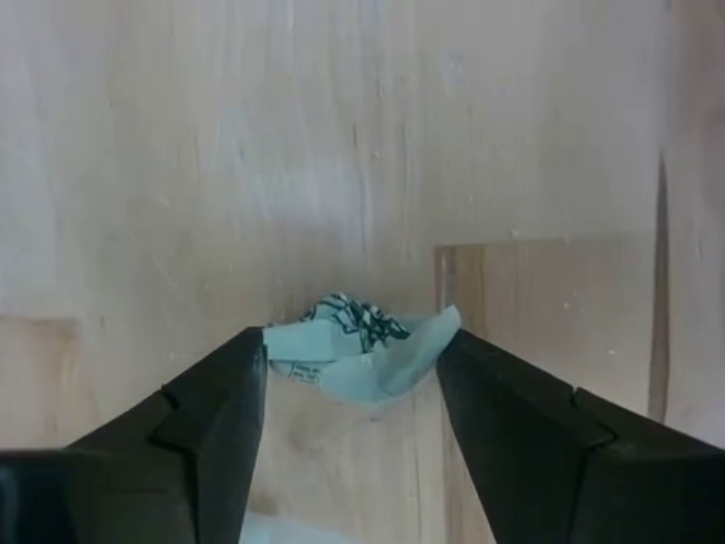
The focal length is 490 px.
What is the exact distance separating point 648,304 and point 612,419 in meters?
0.028

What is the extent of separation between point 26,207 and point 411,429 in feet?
0.285

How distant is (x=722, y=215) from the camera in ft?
0.268

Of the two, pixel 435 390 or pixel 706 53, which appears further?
pixel 435 390

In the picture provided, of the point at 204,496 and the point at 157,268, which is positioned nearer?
the point at 204,496

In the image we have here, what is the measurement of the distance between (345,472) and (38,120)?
3.58 inches

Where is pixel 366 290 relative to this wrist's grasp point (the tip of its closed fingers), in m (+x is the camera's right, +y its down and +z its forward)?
(0.000, -0.015, -0.021)

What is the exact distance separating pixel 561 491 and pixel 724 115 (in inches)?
2.35

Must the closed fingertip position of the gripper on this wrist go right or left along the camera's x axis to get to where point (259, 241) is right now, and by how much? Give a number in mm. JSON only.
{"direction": "left", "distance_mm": 19}

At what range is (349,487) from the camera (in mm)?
106

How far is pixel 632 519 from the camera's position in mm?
54

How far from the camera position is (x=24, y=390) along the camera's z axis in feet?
0.332

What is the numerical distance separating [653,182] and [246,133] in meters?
0.065

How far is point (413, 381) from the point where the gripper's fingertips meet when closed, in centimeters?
2.0

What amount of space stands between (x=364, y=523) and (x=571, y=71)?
0.096 metres

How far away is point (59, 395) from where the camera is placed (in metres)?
0.101

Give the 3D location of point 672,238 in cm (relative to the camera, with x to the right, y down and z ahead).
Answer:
(4.9, -0.5, 8.3)

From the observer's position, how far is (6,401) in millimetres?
102

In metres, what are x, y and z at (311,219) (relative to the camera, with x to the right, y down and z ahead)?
(-0.009, -0.009, 0.086)

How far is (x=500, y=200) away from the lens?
3.27 inches

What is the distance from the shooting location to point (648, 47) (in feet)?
0.247

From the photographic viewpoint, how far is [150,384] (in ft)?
0.323

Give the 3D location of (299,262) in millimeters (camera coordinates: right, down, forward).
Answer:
(-11, -2, 88)

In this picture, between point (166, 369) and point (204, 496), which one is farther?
point (166, 369)

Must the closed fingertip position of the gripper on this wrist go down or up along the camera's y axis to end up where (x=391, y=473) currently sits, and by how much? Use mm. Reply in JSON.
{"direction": "down", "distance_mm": 24}
